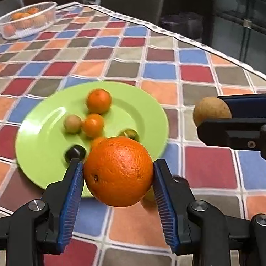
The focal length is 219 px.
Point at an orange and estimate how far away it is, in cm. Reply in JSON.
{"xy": [118, 171], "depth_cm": 10.5}
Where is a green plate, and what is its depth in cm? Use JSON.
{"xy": [42, 127], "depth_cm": 32.2}
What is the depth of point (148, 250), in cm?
18.5
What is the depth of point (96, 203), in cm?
23.3
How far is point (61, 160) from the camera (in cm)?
28.1
